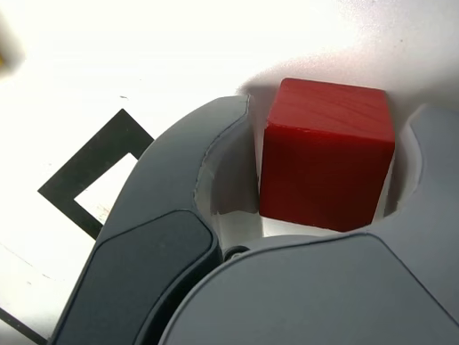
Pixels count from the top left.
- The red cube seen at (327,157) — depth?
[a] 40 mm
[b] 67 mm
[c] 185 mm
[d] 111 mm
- d
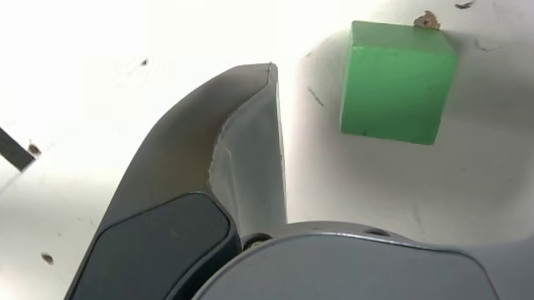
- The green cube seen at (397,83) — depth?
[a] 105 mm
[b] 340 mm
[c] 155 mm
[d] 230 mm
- c
